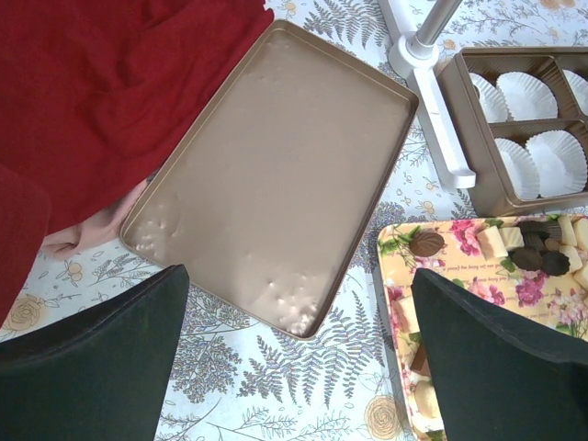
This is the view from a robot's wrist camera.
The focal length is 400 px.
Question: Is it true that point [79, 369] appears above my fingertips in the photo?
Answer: no

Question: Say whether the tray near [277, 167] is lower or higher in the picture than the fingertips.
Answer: higher

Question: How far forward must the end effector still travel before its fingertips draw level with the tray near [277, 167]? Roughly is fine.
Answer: 23 cm

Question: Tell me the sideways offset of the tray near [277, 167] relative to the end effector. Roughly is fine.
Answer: 3 cm left

